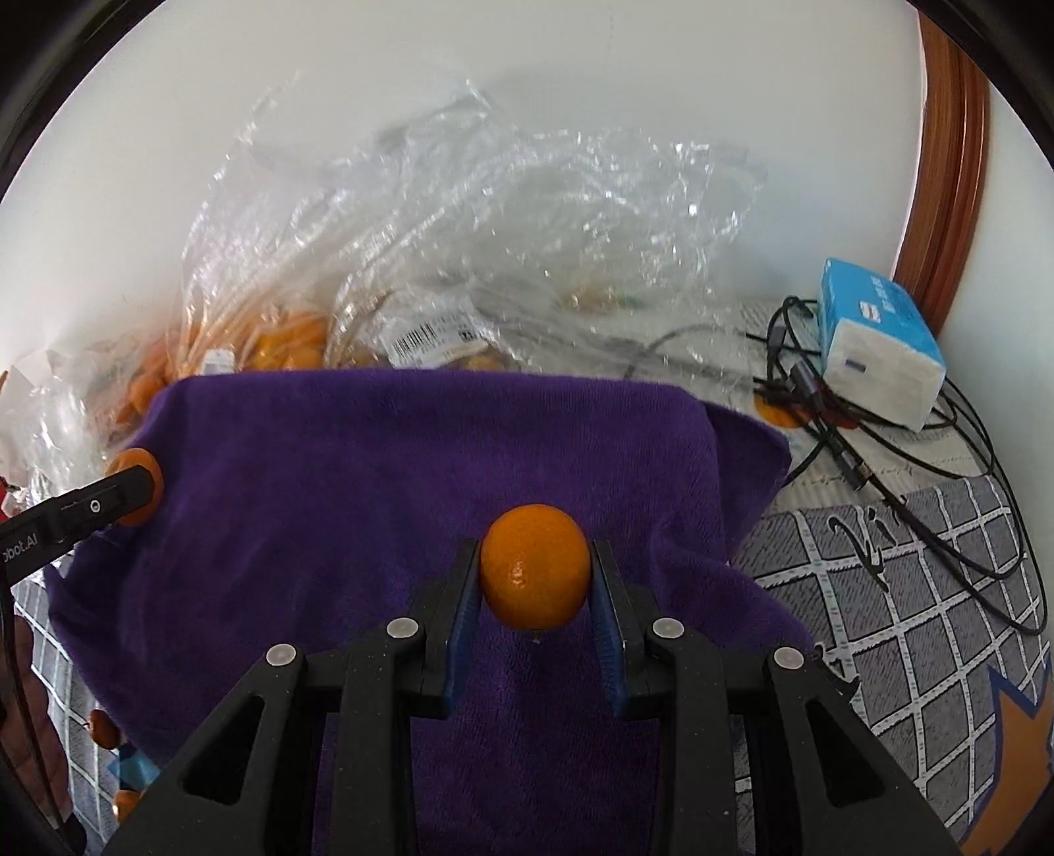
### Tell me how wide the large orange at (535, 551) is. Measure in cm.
I'd say 2.9 cm.

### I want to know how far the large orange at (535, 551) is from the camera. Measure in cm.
It's about 10.2 cm away.

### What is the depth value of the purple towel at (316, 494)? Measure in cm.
17.8 cm or so.

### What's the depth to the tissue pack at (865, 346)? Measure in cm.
Its depth is about 18.0 cm.

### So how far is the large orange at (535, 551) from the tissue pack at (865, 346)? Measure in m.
Around 0.232 m, point to point.

